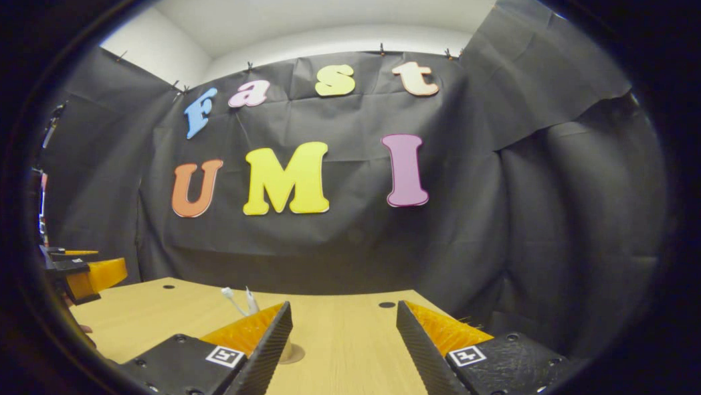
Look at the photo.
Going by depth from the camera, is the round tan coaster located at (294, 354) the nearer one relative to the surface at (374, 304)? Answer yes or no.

yes

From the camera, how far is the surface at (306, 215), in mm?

748

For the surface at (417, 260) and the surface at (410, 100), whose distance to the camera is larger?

surface at (410, 100)

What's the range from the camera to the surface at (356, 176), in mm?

766

